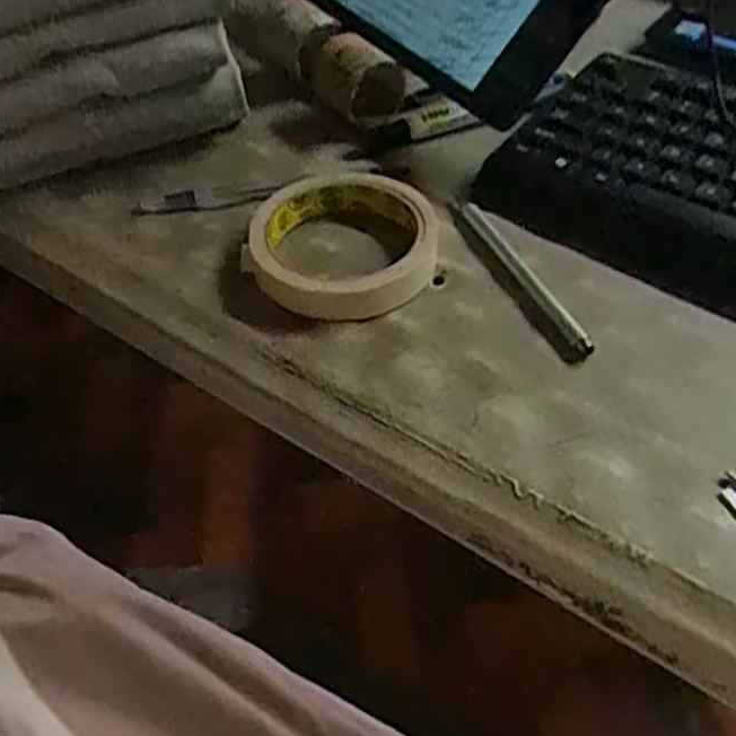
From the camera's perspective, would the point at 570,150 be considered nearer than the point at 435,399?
No

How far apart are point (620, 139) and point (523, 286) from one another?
110mm

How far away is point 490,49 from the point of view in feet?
1.40

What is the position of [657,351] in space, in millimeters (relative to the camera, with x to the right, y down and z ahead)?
(132, -7, 360)

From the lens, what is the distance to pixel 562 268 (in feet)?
1.29

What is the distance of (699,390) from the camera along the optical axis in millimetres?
341

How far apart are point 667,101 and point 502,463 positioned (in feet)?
0.80

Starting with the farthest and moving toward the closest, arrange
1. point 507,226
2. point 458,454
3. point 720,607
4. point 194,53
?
1. point 194,53
2. point 507,226
3. point 458,454
4. point 720,607

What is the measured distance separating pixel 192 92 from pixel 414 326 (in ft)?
0.70

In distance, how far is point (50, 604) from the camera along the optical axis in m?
0.48

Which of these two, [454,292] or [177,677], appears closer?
[454,292]

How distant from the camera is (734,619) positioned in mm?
277

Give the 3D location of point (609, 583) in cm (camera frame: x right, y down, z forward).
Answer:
(9.0, 8.0, 29.4)

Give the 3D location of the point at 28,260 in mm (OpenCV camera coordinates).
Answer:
(-192, -61, 448)

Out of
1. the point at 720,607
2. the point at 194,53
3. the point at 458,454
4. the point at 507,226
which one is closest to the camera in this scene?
the point at 720,607

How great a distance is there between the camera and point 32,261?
44.7 centimetres

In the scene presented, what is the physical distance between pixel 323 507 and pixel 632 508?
2.970 feet

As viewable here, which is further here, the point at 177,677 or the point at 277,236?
the point at 177,677

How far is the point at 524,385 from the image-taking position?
0.35 metres

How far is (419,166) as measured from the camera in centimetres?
46.5

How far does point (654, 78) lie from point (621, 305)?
0.518ft

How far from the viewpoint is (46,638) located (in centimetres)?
45.9

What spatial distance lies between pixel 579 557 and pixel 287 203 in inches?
9.14
